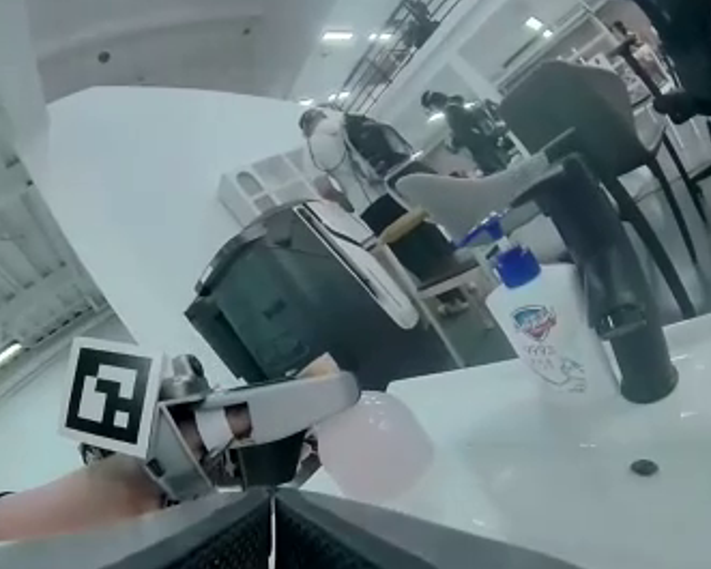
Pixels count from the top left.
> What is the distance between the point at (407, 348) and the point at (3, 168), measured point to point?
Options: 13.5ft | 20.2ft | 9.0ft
9.0ft
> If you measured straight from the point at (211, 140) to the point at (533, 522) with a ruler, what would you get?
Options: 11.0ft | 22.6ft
11.0ft
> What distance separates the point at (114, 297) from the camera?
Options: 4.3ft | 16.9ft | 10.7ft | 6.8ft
4.3ft
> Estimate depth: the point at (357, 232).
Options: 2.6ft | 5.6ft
5.6ft
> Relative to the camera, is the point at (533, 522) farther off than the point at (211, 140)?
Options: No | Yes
No
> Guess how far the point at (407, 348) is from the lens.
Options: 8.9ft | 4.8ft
4.8ft
